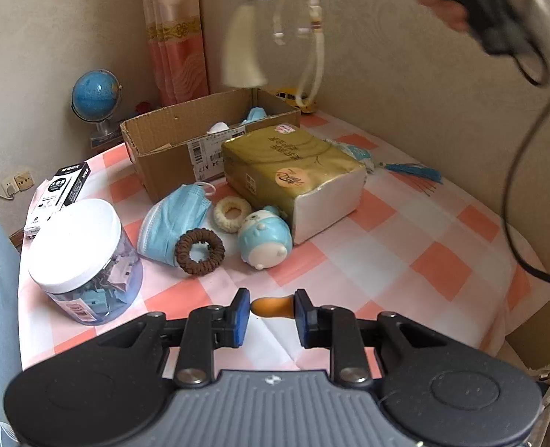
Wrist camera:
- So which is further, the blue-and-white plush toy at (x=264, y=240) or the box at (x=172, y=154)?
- the box
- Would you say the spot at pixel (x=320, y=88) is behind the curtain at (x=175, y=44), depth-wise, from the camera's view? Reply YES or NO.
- NO
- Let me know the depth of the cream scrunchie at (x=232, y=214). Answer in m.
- 0.298 m
